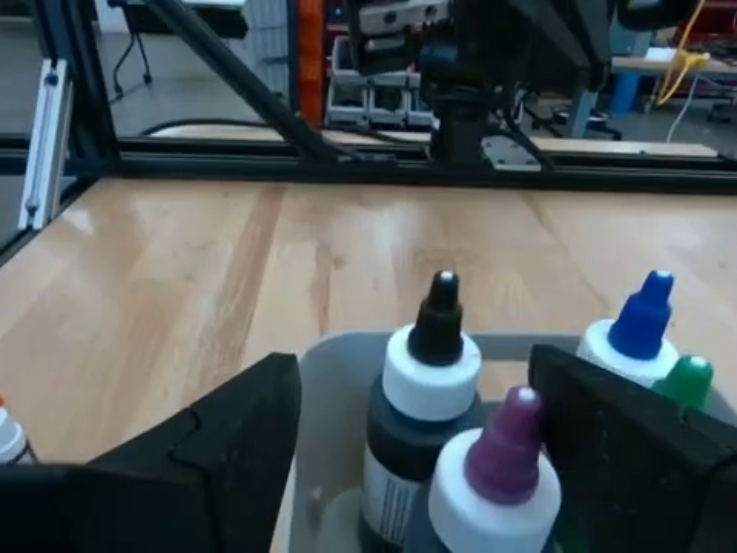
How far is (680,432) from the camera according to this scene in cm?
6.7

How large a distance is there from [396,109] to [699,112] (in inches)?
125.22

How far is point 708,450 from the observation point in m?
0.062

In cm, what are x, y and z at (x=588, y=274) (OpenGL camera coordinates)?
(16.5, 0.2, -37.2)

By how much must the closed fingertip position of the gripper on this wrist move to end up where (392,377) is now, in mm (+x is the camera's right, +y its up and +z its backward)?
(-4, -8, -27)

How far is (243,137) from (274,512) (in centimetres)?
52.6

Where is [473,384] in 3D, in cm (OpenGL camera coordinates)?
(2.9, -2.9, -13.5)

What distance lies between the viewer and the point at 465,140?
1.618 feet

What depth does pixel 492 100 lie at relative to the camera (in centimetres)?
47.6

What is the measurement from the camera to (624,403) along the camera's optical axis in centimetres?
7.6

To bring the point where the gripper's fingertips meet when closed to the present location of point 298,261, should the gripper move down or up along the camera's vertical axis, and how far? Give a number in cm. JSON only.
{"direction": "up", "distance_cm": 3.0}

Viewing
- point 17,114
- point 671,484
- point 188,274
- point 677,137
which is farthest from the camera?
point 677,137

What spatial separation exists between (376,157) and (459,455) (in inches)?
16.36

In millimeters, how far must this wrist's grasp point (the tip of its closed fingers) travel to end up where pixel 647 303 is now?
71

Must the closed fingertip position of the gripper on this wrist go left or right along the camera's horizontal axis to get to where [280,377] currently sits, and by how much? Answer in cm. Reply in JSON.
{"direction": "left", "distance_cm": 2.6}

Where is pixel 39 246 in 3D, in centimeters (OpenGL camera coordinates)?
(-24.6, 2.2, -36.9)

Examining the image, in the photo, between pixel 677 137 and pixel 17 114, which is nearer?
pixel 17 114

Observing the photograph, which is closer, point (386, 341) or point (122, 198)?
point (386, 341)

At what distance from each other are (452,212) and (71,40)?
1.171ft

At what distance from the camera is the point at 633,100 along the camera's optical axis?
340.0 centimetres

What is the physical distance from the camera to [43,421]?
23.3 centimetres

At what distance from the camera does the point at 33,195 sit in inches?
15.74

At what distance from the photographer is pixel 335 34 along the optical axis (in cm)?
201.9

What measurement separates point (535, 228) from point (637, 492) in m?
0.385

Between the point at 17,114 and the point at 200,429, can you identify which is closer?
the point at 200,429

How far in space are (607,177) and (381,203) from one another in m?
0.239

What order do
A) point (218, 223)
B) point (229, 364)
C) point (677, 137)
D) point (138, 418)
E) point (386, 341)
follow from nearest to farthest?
point (386, 341)
point (138, 418)
point (229, 364)
point (218, 223)
point (677, 137)
